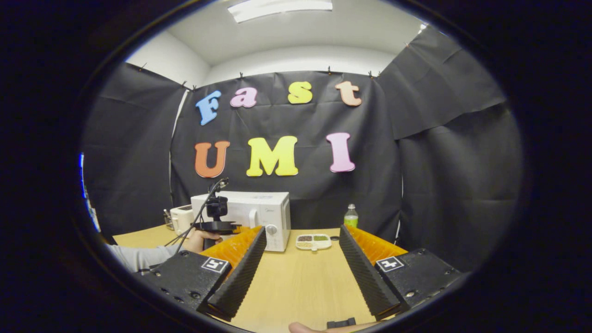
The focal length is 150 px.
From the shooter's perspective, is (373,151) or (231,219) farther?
(373,151)

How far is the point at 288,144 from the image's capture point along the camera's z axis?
3.226 feet

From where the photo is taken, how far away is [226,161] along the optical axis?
98.1 cm

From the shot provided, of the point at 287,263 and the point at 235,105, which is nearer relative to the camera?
the point at 287,263

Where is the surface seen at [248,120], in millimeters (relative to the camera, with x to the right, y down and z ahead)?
(-368, -418, 1007)

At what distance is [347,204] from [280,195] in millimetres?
457

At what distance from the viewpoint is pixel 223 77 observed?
143.0cm

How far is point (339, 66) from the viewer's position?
3.811 ft

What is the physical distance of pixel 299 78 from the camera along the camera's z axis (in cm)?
103.3

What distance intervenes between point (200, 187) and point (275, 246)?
802 mm

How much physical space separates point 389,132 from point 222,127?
4.151ft

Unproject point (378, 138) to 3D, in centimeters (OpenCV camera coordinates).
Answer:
(57.0, -24.6, 91.2)

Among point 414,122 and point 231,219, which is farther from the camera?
point 414,122

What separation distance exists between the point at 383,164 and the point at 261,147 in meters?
0.850

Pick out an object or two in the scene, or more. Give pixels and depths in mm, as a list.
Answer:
- food tray [313,241]: 630 mm

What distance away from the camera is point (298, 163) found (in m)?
0.955

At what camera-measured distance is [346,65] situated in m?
1.157

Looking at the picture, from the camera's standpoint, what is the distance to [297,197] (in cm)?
92.2
